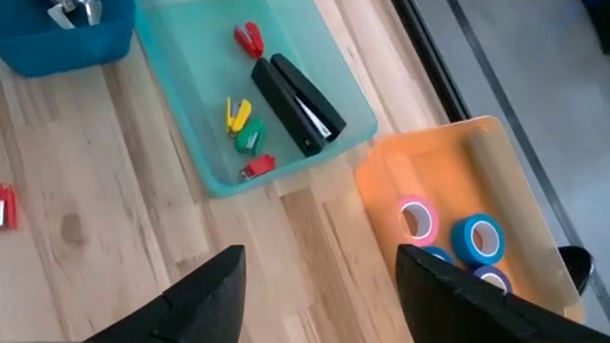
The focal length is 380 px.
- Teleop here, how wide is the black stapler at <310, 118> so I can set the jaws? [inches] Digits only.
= 2.1
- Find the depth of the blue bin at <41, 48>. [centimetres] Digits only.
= 33.1
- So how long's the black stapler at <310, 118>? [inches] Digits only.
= 4.6
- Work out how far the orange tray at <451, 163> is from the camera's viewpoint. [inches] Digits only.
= 19.7
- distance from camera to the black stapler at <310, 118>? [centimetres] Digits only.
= 42.6
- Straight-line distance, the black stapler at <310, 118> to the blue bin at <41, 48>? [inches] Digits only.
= 10.4
